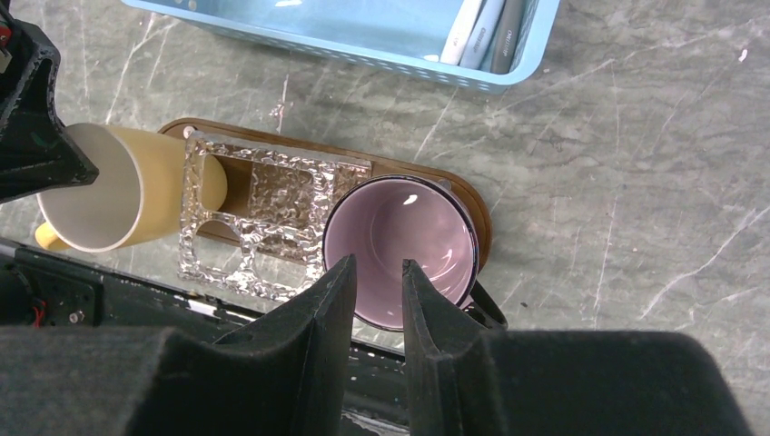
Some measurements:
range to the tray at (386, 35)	317 mm.
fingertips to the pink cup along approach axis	107 mm.
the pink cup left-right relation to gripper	Right.
